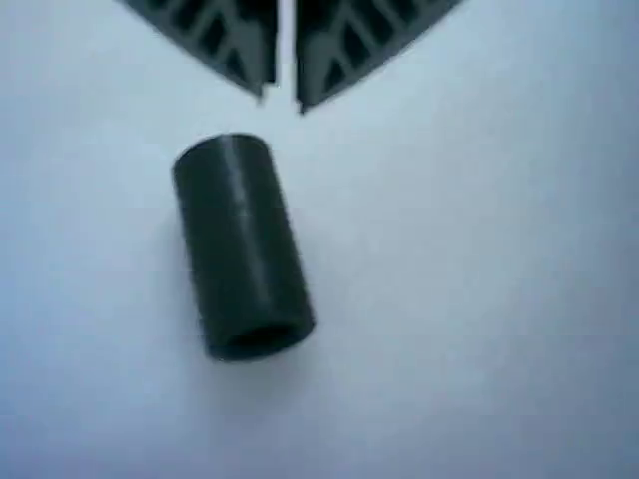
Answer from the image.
**Question:** How far does the spot at pixel (x=317, y=41) lie from the point of view of this shot?
**Answer:** 79 millimeters

**Question:** Report the depth value at the spot at pixel (x=322, y=50).
**Answer:** 80 millimeters

**Question:** Give an estimate of the distance between the spot at pixel (x=317, y=41) and the spot at pixel (x=322, y=50).
**Answer:** 2 millimeters

